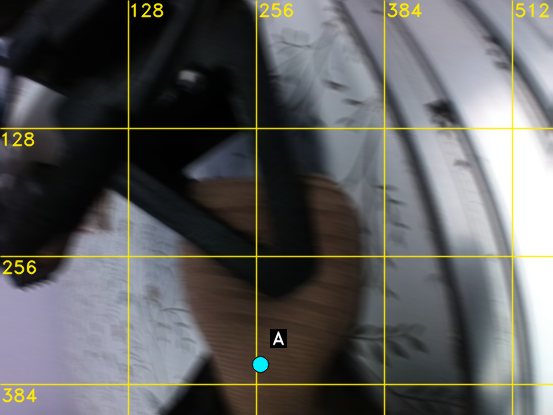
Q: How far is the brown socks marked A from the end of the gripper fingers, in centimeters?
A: 2.4
